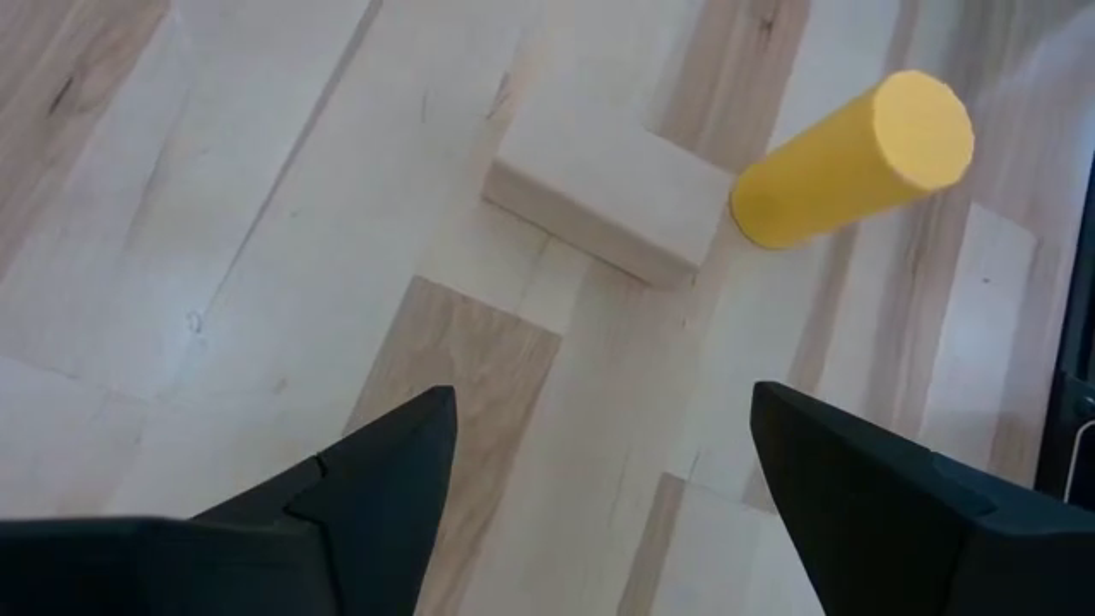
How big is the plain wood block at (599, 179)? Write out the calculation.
Actual span ~ 6.0 cm
Edges: (507, 131), (711, 239)
Apparent span = sqrt((711 - 507)**2 + (239 - 131)**2) = 231 px
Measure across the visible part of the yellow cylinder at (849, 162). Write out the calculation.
Actual span ~ 2.7 cm
Edges: (831, 115), (870, 214)
Apparent span = sqrt((870 - 831)**2 + (214 - 115)**2) = 106 px
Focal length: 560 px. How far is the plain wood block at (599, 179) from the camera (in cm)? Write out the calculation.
Distance from the camera = focal length * actual span / apparent span = 560 * 6.0 / 231 = 14.5 cm
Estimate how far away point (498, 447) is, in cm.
15.6
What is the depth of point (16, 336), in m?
0.132
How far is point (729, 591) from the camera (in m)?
0.168
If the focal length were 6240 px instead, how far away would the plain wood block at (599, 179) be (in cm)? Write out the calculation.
Distance from the camera = focal length * actual span / apparent span = 6240 * 6.0 / 231 = 162.1 cm
